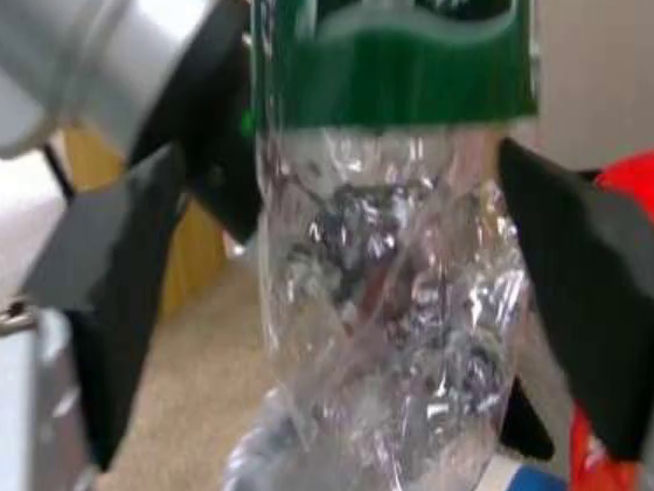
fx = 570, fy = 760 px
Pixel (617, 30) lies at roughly 1117 mm from the camera.
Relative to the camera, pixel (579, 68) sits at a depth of 1156 mm.
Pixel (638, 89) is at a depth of 1133 mm.
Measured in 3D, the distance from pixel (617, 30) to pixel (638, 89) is 97 mm.
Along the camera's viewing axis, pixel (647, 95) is 1130 mm out.
